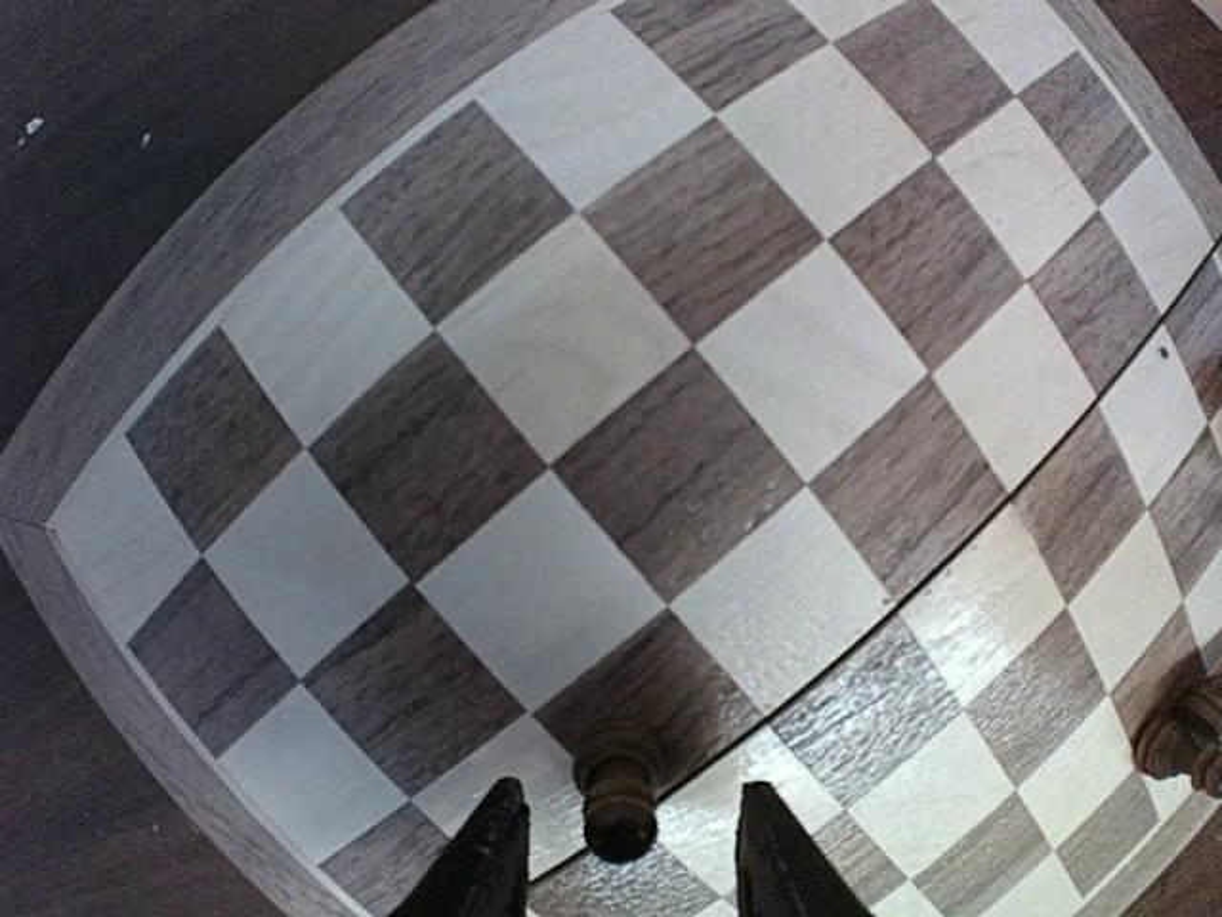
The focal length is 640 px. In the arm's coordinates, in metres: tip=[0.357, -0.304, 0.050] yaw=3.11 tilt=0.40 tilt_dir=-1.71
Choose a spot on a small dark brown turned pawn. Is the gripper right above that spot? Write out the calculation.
Small dark brown turned pawn: pixel (617, 768)
Going straight down, the gripper lands at: (635, 810)
Error right in the image ~ -0.002 m
Error up in the image ~ 0.007 m
Image right, in the arm's axes = (cos(yaw), sin(yaw)) = (cos(3.11), sin(3.11)) = (-1.000, 0.032)
Image up, in the arm's axes = (-sin(yaw), cos(yaw)) = (-0.032, -1.000)
Move = error right * image right + error up * image up = -0.002 * (-1.000, 0.032) + 0.007 * (-0.032, -1.000) = (0.002, -0.007) m
New position = tip + move = (0.357, -0.304) + (0.002, -0.007) = (0.359, -0.311) m
Length of the move = sqrt(0.002**2 + (-0.007)**2) = 0.007 m
Lined up (within 0.02 m)? 0.007 < 0.02, so yes
